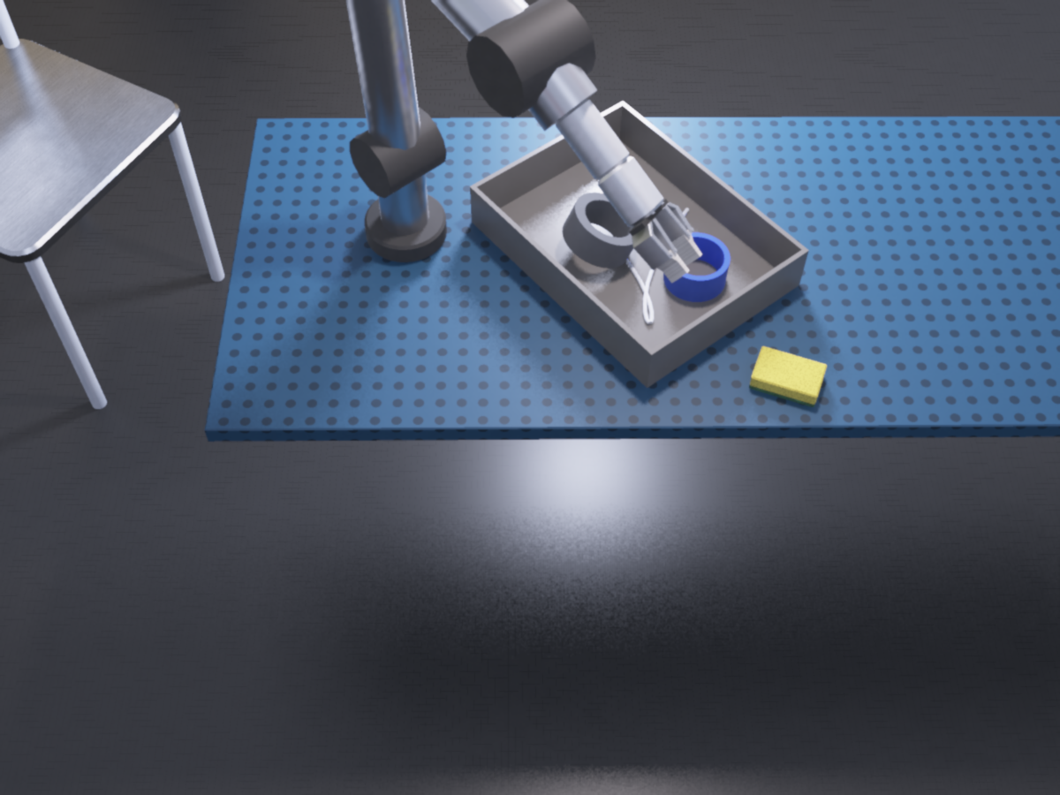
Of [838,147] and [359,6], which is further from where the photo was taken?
[838,147]

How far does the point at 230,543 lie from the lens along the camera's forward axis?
2314 mm

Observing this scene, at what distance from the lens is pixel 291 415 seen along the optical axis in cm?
171.4

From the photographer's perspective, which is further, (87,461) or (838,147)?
(87,461)

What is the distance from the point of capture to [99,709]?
2128 millimetres

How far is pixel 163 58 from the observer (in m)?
3.10

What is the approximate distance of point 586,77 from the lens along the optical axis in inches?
52.16

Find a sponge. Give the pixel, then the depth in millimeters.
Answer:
[787, 376], 1725 millimeters

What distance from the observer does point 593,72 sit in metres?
3.08

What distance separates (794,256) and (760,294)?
0.07 metres

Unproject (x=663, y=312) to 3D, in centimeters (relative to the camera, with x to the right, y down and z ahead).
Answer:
(19.3, -12.3, 182.0)

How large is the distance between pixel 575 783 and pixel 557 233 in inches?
35.03

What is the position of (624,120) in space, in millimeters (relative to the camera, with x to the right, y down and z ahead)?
(148, -435, 1988)

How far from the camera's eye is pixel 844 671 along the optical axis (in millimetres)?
2176

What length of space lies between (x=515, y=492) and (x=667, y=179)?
0.70 metres

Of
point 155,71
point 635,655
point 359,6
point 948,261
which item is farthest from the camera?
point 155,71

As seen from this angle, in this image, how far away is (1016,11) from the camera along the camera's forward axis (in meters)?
3.23

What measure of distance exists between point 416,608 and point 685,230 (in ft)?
3.58
